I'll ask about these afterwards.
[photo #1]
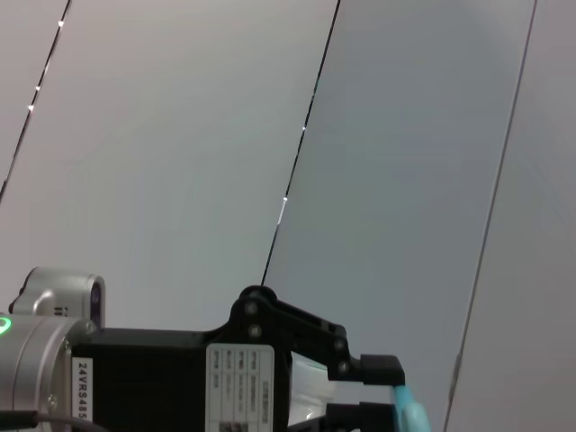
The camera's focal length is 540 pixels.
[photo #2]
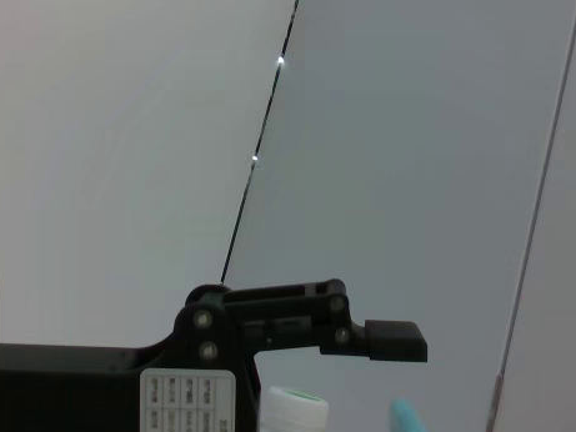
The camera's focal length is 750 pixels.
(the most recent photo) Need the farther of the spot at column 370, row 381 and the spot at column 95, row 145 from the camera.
the spot at column 95, row 145
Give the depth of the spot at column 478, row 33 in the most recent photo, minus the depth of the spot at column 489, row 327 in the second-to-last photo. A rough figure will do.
13cm
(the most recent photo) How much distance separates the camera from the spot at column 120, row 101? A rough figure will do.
around 81cm
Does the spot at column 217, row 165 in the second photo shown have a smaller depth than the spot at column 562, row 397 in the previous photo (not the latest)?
no
